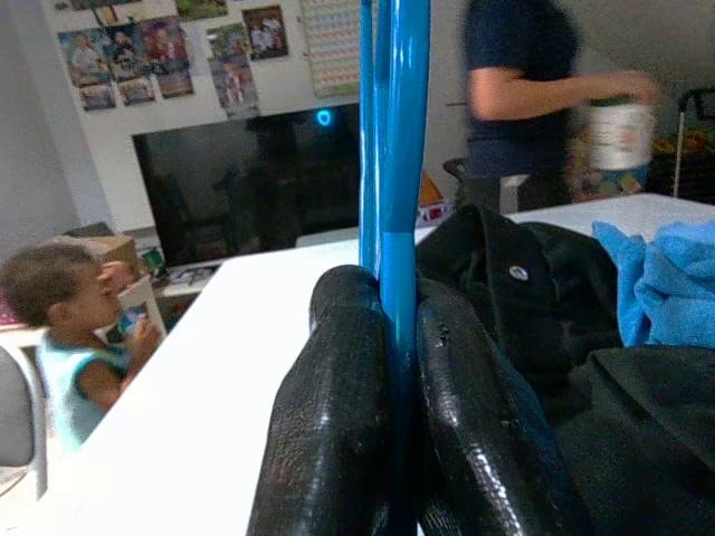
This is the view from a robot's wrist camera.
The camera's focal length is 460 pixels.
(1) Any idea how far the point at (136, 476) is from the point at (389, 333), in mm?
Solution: Estimated: 352 mm.
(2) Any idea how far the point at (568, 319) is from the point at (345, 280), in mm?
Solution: Estimated: 207 mm.
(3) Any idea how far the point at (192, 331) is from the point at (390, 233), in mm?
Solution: Estimated: 573 mm.
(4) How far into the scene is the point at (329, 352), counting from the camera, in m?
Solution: I'd say 0.065 m.
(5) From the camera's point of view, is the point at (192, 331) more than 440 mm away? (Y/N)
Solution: Y.
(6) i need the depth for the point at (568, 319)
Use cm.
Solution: Estimated at 25.2 cm.
